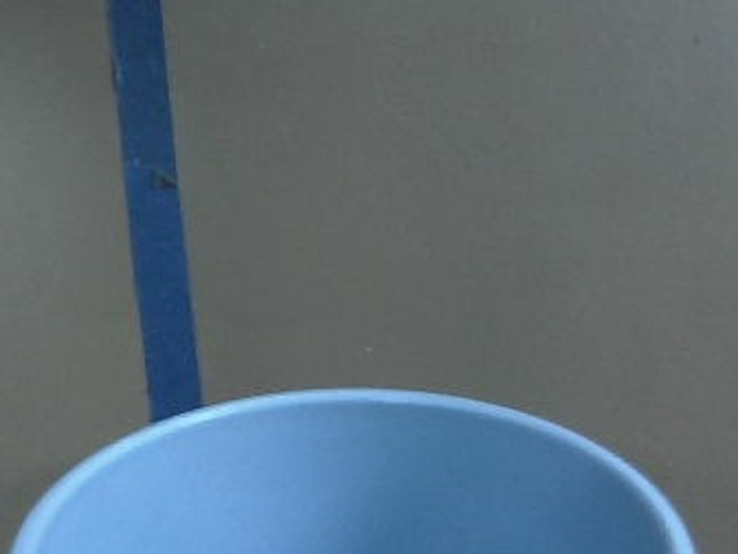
Pixel <532, 458> is how far from the camera? A rough figure will do. Spell it out. Sixteen centimetres.
Pixel <218, 526> is how far from the camera? A rough figure will do. Spell it out. Fifteen centimetres.
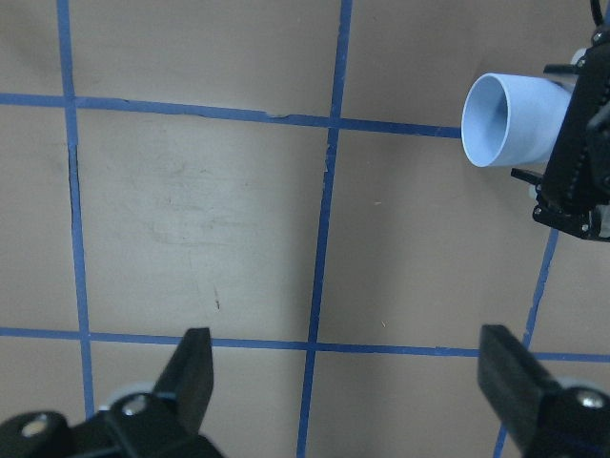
Pixel <377, 219> is how far from the camera? A rough figure will do. Spell it out. Forty-five centimetres.
Pixel <214, 281> is how far from the camera? A rough figure will do. Spell it out. Forty-six centimetres.
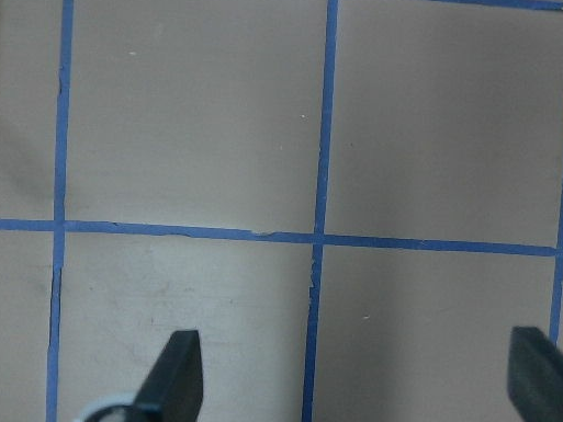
Pixel <278, 37> is how far from the camera? A rough figure will do. Spell it out. Forty-eight centimetres.
Pixel <243, 419> is how far from the camera? A rough figure will do. Spell it out. Forty-nine centimetres.
